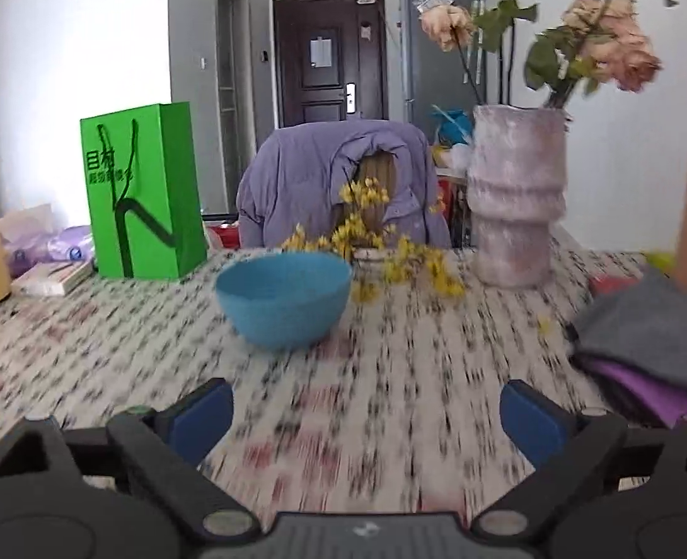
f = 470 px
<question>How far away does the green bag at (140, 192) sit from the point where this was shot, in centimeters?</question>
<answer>It's about 68.6 cm away.</answer>
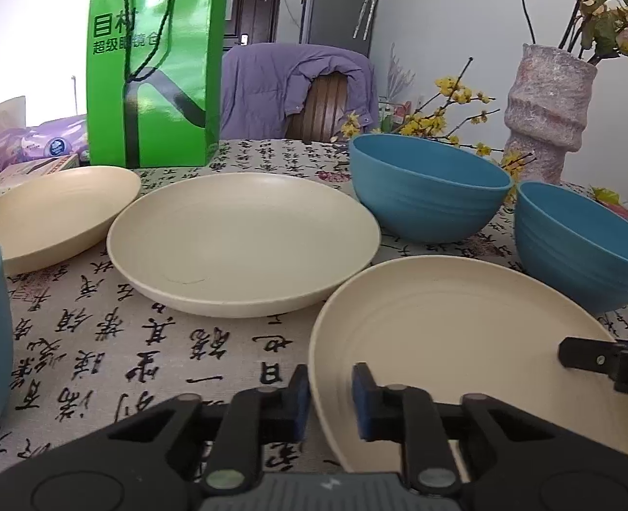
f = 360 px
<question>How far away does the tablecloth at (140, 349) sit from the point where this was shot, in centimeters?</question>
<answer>It's about 18.4 cm away.</answer>
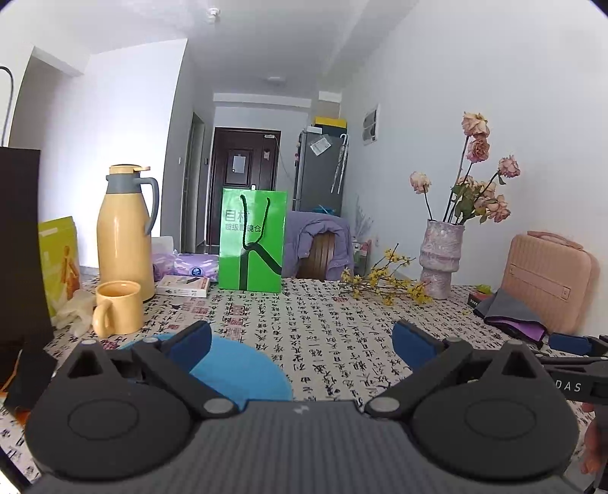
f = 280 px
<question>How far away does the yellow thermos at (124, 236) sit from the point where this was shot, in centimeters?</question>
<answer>It's about 54.4 cm away.</answer>
